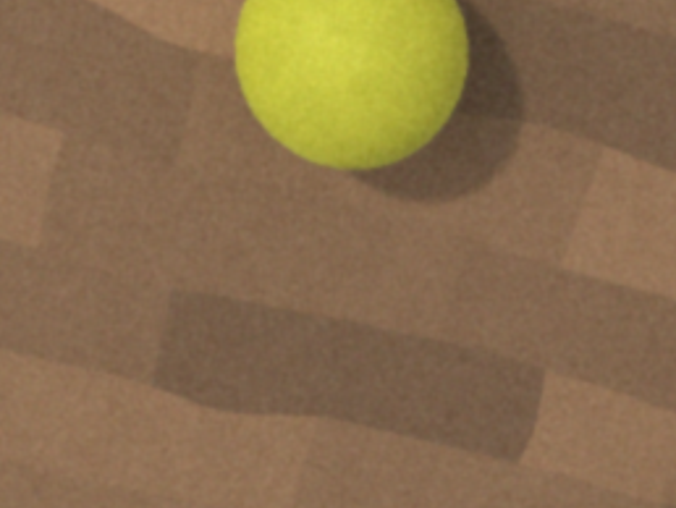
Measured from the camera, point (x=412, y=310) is 16.1 inches away.
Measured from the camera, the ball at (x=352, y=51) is 12.2 inches away.
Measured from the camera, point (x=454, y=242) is 15.7 inches away.
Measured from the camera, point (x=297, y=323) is 16.1 inches away.
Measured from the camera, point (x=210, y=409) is 16.5 inches away.
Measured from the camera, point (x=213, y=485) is 17.0 inches away.
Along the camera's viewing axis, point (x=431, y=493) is 17.1 inches out.
